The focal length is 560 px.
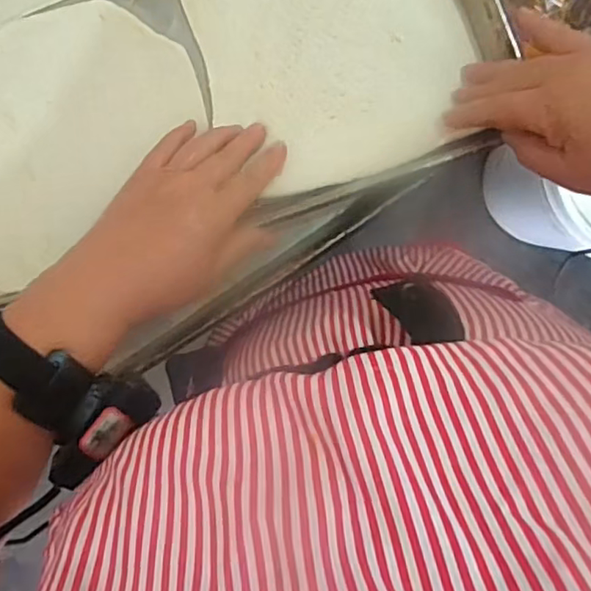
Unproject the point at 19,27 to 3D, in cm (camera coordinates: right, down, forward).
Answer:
(-20.9, -20.2, 36.8)

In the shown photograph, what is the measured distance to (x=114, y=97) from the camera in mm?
372

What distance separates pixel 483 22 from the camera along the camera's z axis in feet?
1.216

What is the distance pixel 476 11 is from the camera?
0.372 m

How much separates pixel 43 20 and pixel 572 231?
0.842 meters

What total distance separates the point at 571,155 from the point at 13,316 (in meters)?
0.314

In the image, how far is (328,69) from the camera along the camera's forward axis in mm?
381

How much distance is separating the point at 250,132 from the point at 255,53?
63 millimetres

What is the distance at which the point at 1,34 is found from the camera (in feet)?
1.205

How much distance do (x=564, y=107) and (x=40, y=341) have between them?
30.1 centimetres

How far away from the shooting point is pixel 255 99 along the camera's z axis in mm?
384

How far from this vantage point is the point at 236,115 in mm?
384

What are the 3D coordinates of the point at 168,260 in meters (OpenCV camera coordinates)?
(-0.074, -0.022, 0.316)

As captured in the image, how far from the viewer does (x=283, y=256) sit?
0.426 metres

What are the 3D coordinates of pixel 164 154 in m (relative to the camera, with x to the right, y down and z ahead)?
(-0.087, -0.094, 0.350)

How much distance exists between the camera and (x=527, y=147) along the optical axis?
0.339 m
